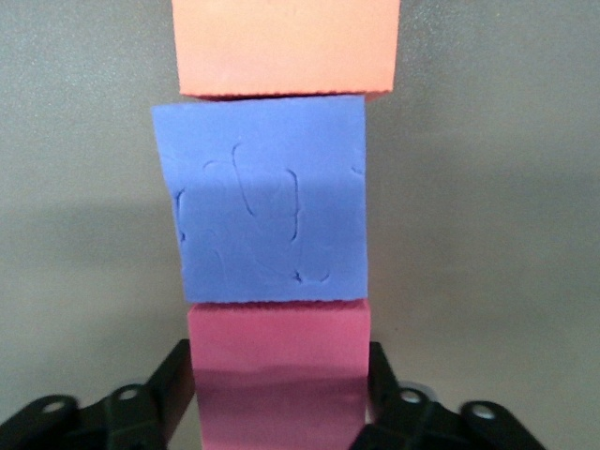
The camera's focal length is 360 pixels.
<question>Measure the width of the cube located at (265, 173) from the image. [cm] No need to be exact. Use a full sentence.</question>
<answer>The real-world width of the cube located at (265, 173) is close to 6cm.</answer>
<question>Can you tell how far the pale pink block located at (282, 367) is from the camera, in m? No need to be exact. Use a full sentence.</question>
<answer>The pale pink block located at (282, 367) lies at roughly 0.13m from the camera.</answer>
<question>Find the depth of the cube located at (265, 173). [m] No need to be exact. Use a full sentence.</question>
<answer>The depth of the cube located at (265, 173) is 0.11m.</answer>
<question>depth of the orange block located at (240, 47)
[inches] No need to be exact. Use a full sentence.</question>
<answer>The orange block located at (240, 47) is at a depth of 4in.</answer>
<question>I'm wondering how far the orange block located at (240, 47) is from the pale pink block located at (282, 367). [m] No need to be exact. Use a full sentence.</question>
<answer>A string stretched from the pale pink block located at (282, 367) to the orange block located at (240, 47) would measure 0.11m.</answer>
